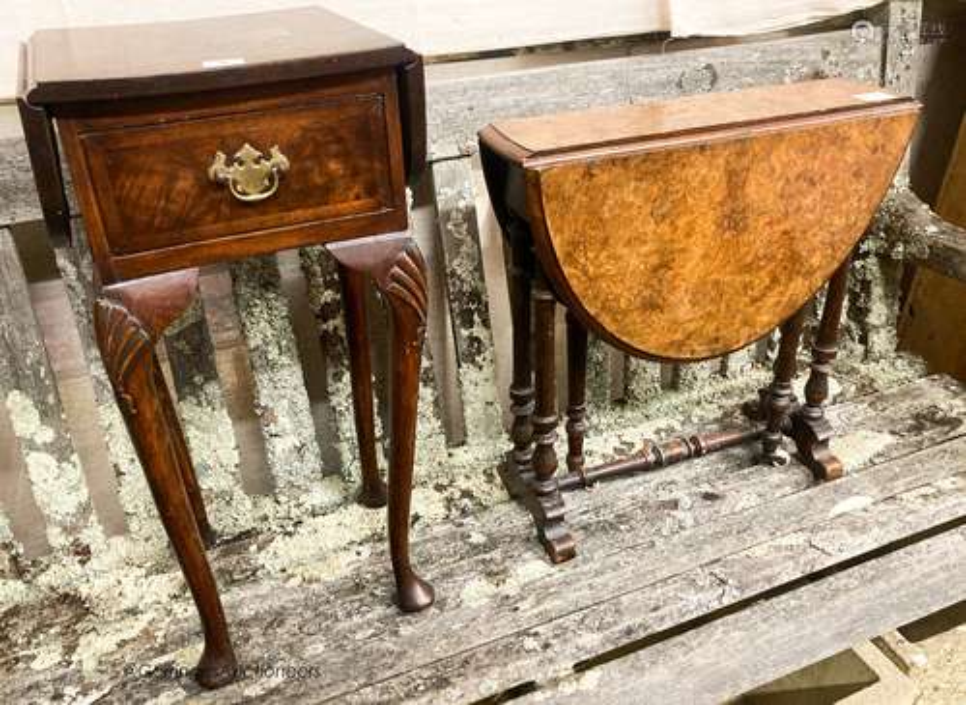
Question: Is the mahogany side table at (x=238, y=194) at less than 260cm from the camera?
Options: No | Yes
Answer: Yes

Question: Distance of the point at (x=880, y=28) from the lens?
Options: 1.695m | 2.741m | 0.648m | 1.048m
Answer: 1.695m

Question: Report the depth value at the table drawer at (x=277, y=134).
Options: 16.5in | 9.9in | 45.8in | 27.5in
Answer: 45.8in

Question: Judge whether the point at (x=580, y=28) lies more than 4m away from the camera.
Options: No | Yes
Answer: No

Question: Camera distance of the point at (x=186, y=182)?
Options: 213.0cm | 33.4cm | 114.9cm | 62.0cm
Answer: 114.9cm

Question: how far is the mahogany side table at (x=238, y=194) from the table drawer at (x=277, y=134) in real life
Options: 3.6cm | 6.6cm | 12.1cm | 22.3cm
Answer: 6.6cm

